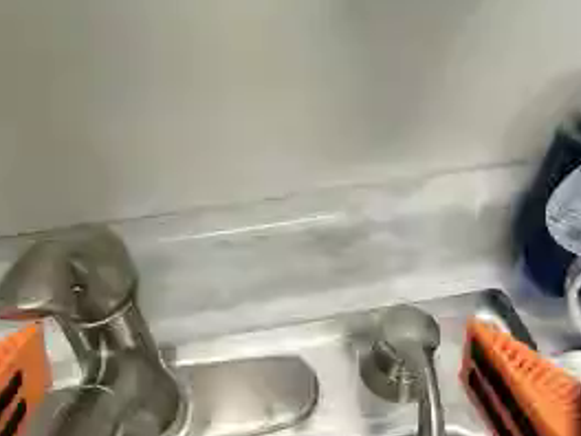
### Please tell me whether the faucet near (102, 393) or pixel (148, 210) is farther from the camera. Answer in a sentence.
Measured from the camera, the farther of the faucet near (102, 393) and pixel (148, 210) is pixel (148, 210).

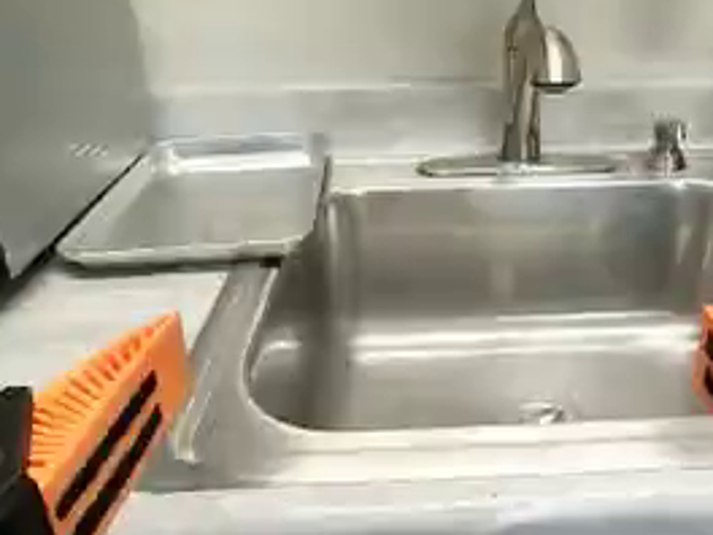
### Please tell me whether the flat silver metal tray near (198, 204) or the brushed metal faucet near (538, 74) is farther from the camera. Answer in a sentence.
Measured from the camera, the farther of the flat silver metal tray near (198, 204) and the brushed metal faucet near (538, 74) is the flat silver metal tray.

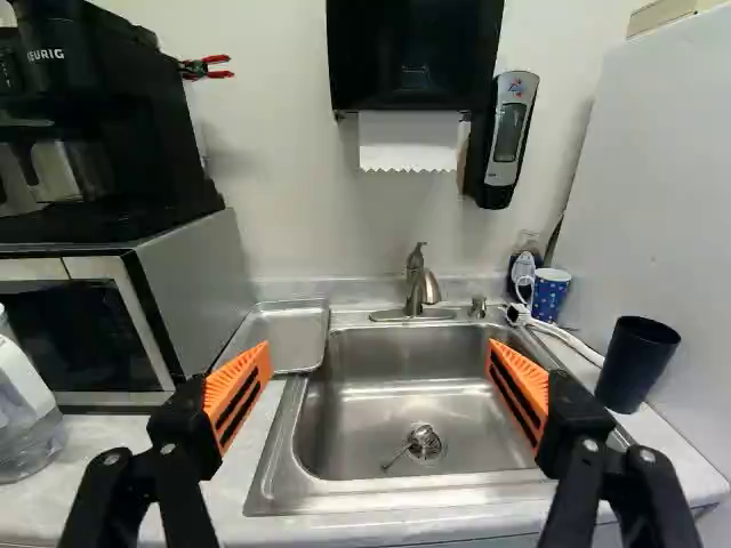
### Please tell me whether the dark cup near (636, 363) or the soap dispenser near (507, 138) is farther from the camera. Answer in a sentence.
Measured from the camera, the farther of the dark cup near (636, 363) and the soap dispenser near (507, 138) is the soap dispenser.

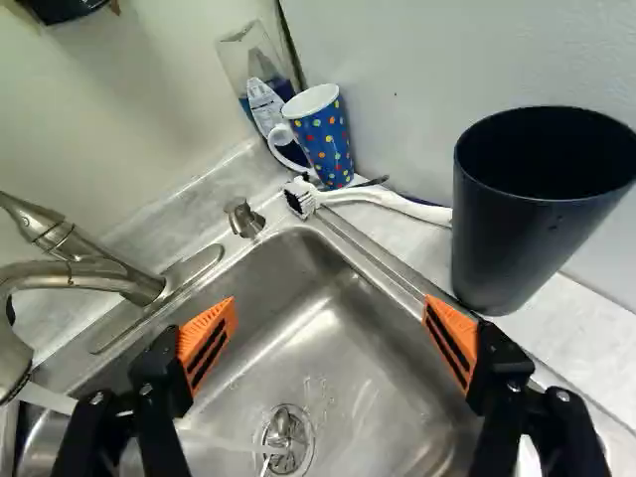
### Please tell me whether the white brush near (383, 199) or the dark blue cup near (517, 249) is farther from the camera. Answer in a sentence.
Measured from the camera, the farther of the white brush near (383, 199) and the dark blue cup near (517, 249) is the white brush.

